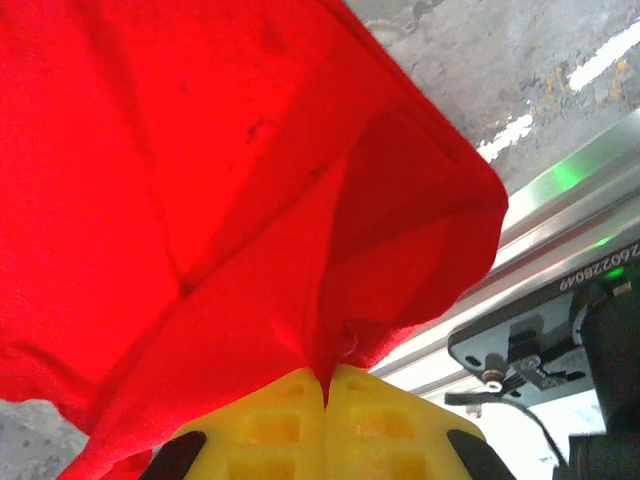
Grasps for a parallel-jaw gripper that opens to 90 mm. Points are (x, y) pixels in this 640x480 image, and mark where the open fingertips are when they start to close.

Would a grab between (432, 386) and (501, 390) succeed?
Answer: Yes

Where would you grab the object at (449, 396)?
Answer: [[420, 376], [514, 400]]

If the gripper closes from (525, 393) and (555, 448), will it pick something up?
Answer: Yes

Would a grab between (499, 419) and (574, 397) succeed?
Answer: Yes

